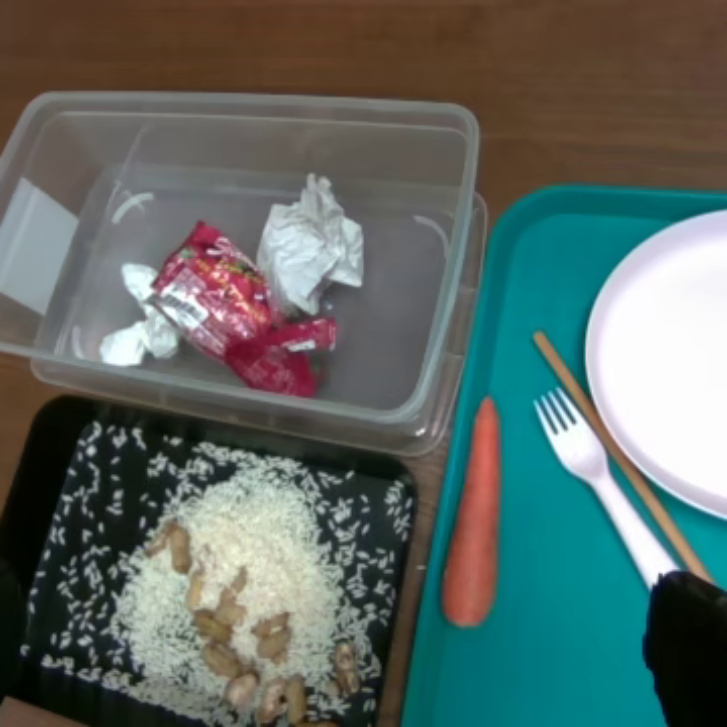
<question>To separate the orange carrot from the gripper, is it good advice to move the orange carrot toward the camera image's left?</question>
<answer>No</answer>
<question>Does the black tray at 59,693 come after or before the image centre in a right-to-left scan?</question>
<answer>After</answer>
